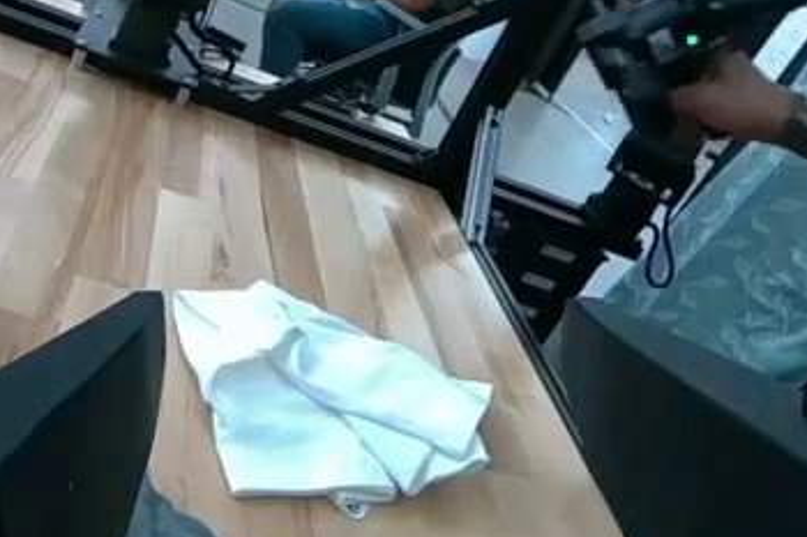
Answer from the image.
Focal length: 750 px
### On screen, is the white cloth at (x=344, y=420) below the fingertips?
yes

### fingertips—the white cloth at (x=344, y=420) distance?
12.9 in

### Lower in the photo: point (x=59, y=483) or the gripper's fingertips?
point (x=59, y=483)

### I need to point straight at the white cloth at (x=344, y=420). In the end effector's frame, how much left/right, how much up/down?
right 0.7 in, then down 7.9 in

